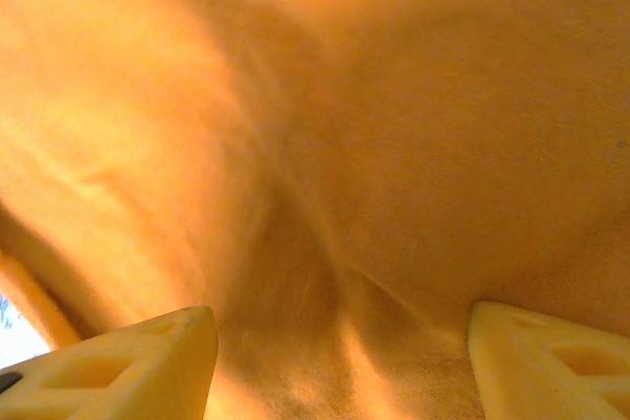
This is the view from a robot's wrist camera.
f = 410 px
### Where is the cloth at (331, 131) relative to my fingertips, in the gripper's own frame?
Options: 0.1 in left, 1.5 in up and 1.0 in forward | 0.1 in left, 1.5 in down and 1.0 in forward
0.1 in left, 1.5 in up and 1.0 in forward

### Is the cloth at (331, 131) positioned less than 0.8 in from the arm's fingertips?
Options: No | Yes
No

